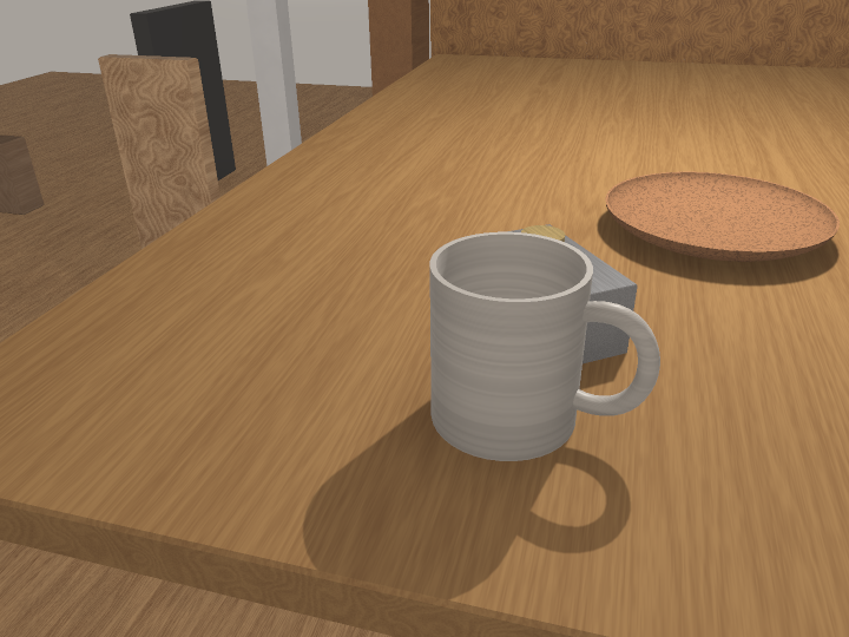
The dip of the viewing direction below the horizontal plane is 30 deg.
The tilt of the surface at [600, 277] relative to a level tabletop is 0 deg.
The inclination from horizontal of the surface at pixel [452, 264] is 90 deg.
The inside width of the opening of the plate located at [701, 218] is 6.9 in.
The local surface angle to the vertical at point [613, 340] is 0 deg.
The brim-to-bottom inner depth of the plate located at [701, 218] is 0.7 in.
